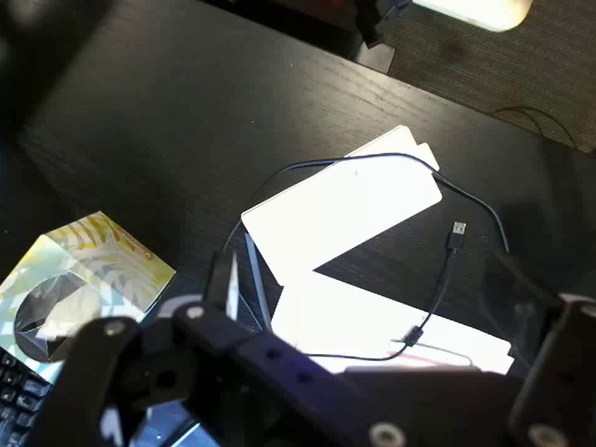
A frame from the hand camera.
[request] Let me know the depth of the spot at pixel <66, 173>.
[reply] 50.5cm
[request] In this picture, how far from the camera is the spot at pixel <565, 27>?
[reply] 135.4cm
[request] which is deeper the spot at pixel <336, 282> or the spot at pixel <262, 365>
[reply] the spot at pixel <336, 282>
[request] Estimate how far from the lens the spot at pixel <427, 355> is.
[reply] 55.6cm
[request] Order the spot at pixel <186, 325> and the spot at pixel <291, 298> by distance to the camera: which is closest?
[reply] the spot at pixel <186, 325>
